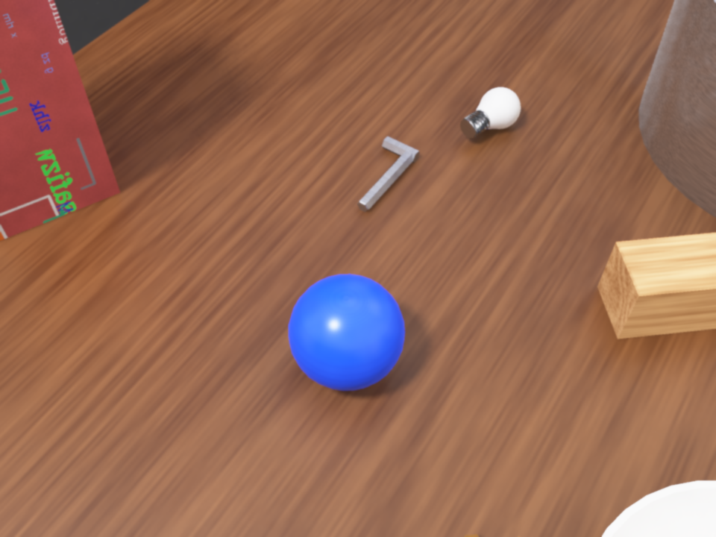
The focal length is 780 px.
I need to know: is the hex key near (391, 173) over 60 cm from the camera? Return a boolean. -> false
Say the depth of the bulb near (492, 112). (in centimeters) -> 49.2
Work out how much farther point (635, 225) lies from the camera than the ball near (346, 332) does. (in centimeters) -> 10.9
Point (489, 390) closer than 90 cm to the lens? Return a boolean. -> true
